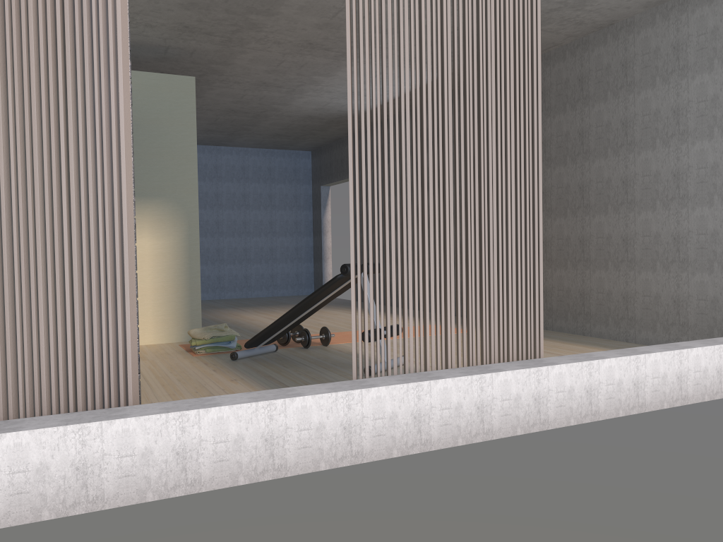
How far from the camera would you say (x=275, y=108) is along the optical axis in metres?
8.39

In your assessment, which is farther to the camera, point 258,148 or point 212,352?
point 258,148

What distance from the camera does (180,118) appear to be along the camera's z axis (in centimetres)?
589

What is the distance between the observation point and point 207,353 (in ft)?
17.1

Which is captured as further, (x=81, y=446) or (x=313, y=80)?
(x=313, y=80)

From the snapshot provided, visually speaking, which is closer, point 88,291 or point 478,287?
point 88,291

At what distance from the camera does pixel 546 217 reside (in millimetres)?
6268

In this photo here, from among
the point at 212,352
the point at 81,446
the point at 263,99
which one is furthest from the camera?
the point at 263,99

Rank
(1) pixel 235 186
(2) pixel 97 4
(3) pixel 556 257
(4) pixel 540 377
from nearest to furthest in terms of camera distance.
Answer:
(2) pixel 97 4
(4) pixel 540 377
(3) pixel 556 257
(1) pixel 235 186

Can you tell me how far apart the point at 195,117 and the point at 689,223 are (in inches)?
173

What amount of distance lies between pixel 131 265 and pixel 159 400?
1418 mm

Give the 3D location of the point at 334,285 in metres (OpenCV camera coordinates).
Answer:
(-0.19, 0.10, 4.44)

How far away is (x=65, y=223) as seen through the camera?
2.29 meters

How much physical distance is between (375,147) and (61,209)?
1325mm

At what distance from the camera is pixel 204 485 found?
233 centimetres

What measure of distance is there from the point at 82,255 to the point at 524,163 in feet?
7.04

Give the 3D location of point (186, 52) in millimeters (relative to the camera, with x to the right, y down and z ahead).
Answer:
(-1676, -2096, 6006)

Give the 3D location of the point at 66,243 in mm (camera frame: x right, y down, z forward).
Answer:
(-1081, -100, 2295)

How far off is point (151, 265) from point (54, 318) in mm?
3612

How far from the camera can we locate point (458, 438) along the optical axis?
9.23 feet

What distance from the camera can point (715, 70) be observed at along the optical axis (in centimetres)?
462

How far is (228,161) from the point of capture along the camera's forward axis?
37.3 feet

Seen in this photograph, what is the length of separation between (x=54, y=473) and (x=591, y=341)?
455 cm
